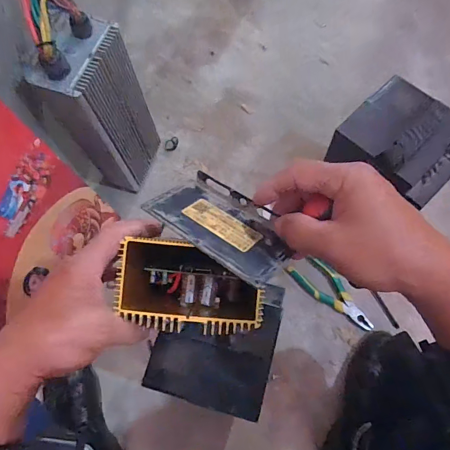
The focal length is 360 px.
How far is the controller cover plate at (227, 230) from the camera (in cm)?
29.2
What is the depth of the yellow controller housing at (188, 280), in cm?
32.2
